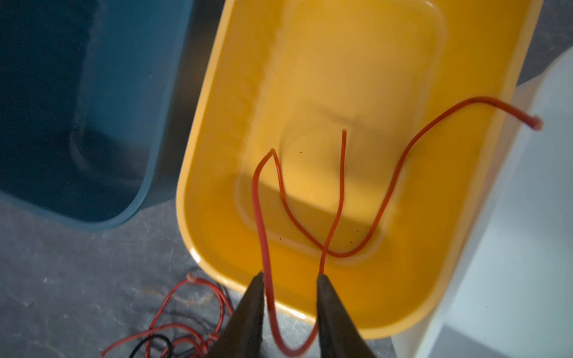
Prompt: If the gripper stays put, does the yellow tub at pixel column 317, row 67 need to shift left to align with it? Return a boolean.
Response: true

Prompt: If the robot picked up the yellow tub at pixel column 317, row 67, which horizontal direction would it need to carry it to reach the teal bin at pixel column 104, row 63?
Response: left

Prompt: Is it true that advancing the gripper 26 cm would make its fingertips overshoot the yellow tub at pixel column 317, row 67? Return a boolean.
Response: true

